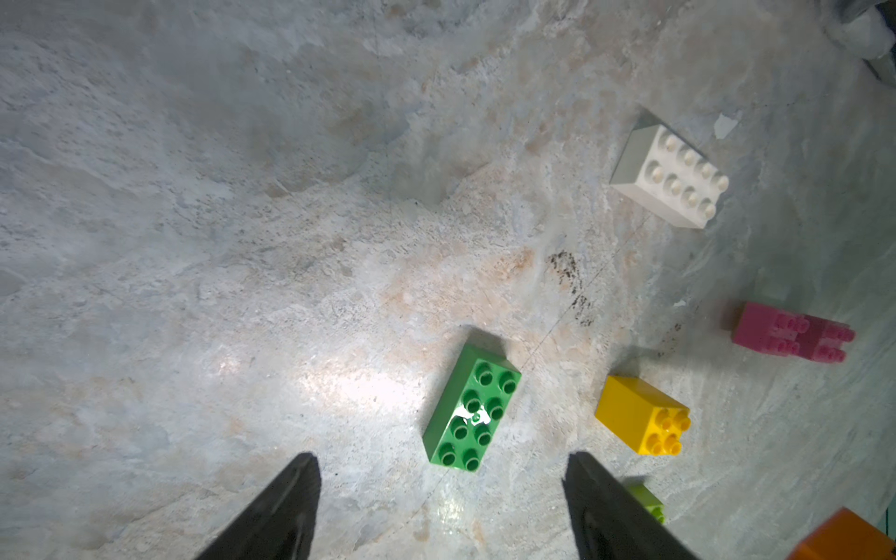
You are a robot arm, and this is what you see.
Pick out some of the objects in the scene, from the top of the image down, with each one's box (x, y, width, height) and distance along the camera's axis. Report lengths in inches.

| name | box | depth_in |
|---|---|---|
| white toy brick | [610, 125, 119, 104] | 6.7 |
| dark pink toy brick | [733, 302, 77, 54] | 9.0 |
| green toy brick | [423, 344, 98, 128] | 6.8 |
| yellow toy brick | [595, 376, 96, 80] | 7.7 |
| green toy brick | [626, 484, 39, 40] | 9.8 |

